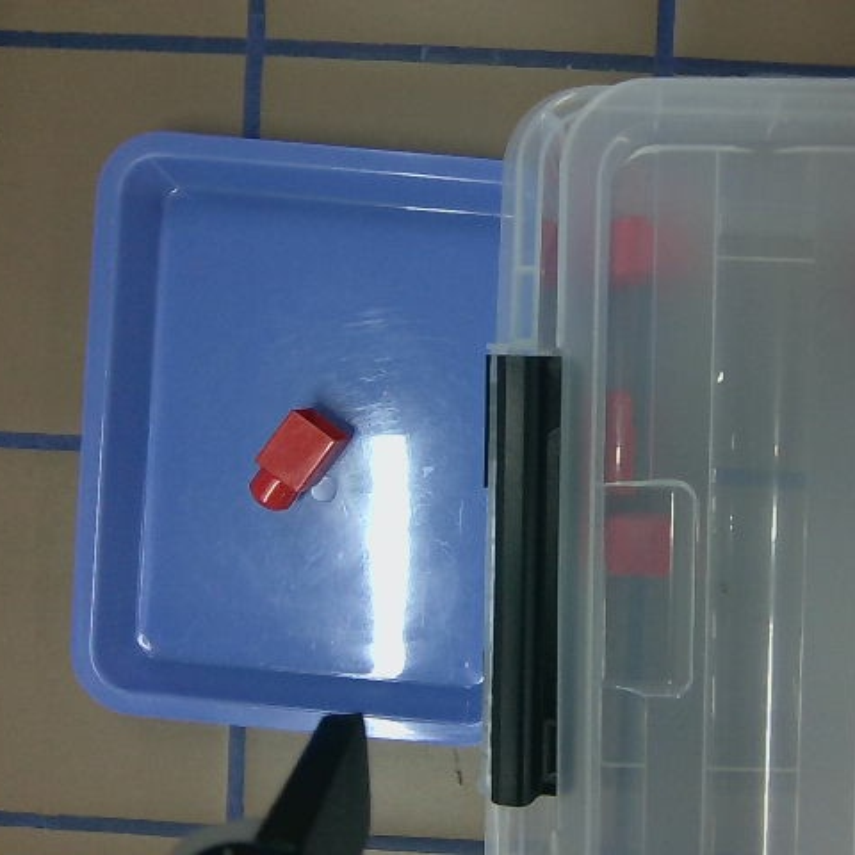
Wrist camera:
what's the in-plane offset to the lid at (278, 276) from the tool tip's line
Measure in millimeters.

Correction is 172 millimetres to the left and 110 millimetres up.

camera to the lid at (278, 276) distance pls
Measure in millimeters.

I'd estimate 479 millimetres.

